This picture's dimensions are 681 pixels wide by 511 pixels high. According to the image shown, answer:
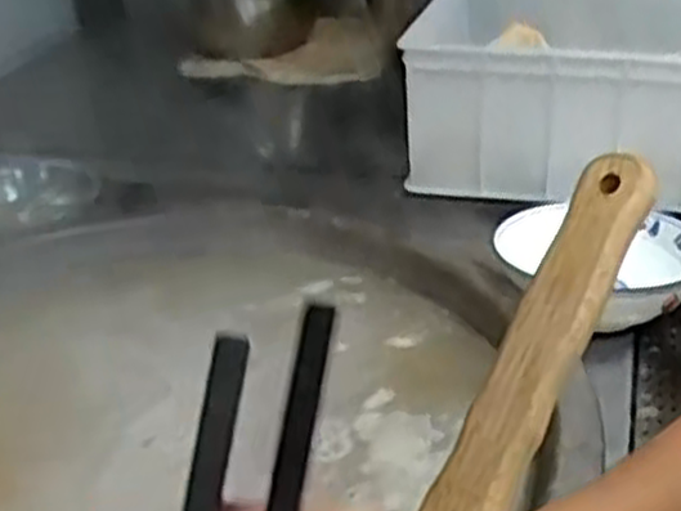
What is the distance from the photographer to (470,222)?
1.051 meters

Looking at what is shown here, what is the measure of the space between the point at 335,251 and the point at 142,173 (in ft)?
0.847

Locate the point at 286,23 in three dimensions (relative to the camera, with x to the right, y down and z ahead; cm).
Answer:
(-8.7, -37.9, 168.0)

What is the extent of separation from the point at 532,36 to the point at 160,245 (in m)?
0.526

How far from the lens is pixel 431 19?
47.53 inches

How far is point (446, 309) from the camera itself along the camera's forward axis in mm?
942

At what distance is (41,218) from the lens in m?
1.110

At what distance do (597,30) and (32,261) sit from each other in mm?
707

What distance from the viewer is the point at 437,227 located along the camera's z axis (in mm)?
1053

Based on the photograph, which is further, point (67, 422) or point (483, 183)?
point (483, 183)

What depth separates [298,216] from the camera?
107.4 cm

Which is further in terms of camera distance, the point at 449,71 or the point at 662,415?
the point at 449,71

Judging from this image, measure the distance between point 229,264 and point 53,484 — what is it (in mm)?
334

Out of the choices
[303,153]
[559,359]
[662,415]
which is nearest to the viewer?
[559,359]

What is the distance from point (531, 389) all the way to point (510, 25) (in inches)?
34.43

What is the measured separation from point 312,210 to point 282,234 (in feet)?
0.142

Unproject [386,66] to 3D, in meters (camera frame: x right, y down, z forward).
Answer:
(0.067, -0.268, 1.435)

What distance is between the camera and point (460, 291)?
0.943m

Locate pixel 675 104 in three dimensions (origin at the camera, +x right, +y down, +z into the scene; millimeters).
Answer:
(332, -150, 979)

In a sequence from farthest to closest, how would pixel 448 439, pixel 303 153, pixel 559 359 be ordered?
pixel 303 153 > pixel 448 439 > pixel 559 359

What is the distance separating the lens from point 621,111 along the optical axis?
99.0 cm

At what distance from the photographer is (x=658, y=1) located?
1234mm

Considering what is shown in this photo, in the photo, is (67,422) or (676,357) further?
(676,357)
